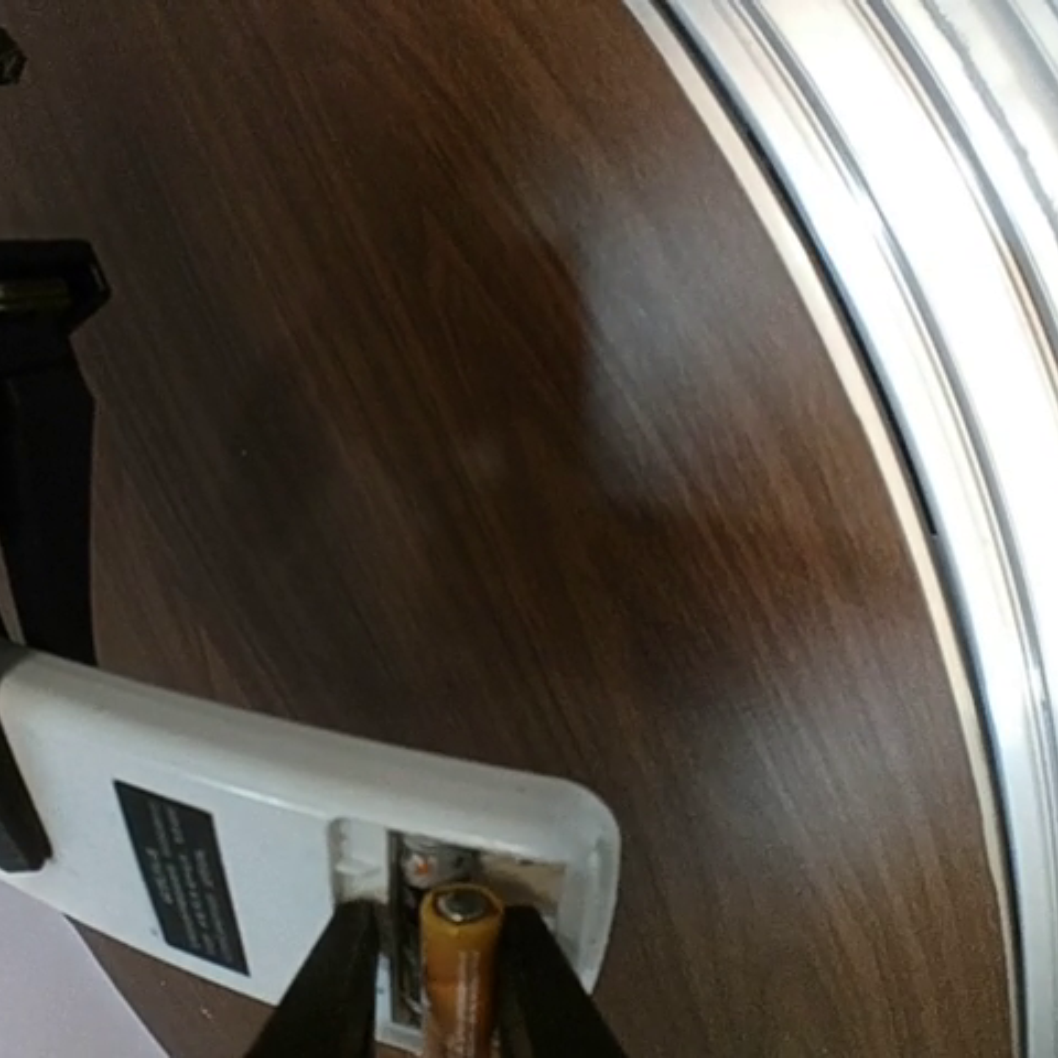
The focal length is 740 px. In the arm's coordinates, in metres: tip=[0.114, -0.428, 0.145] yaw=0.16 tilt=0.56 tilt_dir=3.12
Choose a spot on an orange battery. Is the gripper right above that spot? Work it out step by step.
Orange battery: pixel (461, 915)
Spot straight below the gripper: (436, 935)
Error right in the image ≈ 0.007 m
Error up in the image ≈ 0.013 m
Image right, in the arm's axes = (cos(yaw), sin(yaw)) = (cos(0.16), sin(0.16)) = (0.987, 0.159)
Image up, in the arm's axes = (-sin(yaw), cos(yaw)) = (-0.159, 0.987)
Move = error right × image right + error up × image up = 0.007 × (0.987, 0.159) + 0.013 × (-0.159, 0.987) = (0.005, 0.014) m
Target = tip + move = (0.114, -0.428) + (0.005, 0.014) = (0.119, -0.414) m
Length of the move = √(0.005² + 0.014²) = 0.015 m
Lined up (within 0.02 m)? 0.015 < 0.02, so yes
